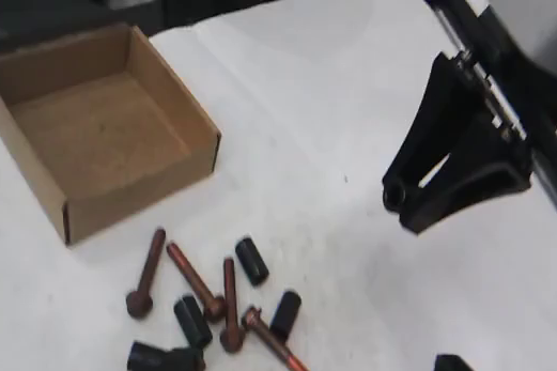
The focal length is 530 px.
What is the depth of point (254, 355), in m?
0.360
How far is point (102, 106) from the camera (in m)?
0.456
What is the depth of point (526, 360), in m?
0.415
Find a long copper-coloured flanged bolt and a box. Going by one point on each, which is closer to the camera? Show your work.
Long copper-coloured flanged bolt: at (252, 321), depth ≈ 36.0 cm
Box: at (105, 134), depth ≈ 43.9 cm
Comparison: 36.0 < 43.9
Closer: long copper-coloured flanged bolt
